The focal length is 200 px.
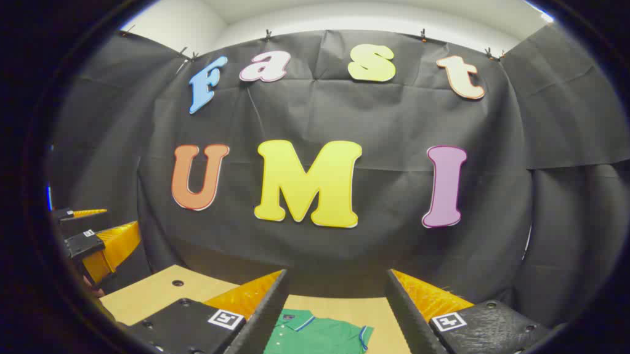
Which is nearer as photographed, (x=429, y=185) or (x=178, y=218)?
(x=429, y=185)

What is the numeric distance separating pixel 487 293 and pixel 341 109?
3.439 feet

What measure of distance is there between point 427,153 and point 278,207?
0.543 metres

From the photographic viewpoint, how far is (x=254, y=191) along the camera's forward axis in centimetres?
66.5

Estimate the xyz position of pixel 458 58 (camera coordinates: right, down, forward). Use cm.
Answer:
(67.9, -69.8, 60.9)

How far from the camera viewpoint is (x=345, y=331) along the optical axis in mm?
410

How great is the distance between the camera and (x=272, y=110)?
2.348 feet

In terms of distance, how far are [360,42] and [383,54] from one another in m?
0.147

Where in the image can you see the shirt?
[308, 353]

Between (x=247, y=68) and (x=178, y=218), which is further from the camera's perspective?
(x=247, y=68)

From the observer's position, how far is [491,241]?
47.1cm

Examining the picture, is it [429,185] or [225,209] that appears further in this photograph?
[225,209]

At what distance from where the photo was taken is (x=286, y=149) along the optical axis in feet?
2.220

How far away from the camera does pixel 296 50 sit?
77.4 cm

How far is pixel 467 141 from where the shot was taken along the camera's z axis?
556 millimetres

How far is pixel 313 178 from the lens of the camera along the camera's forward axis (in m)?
0.639

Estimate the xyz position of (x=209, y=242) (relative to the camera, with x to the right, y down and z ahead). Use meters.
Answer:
(-0.422, 0.277, 0.651)

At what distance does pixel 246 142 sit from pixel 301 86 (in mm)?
339
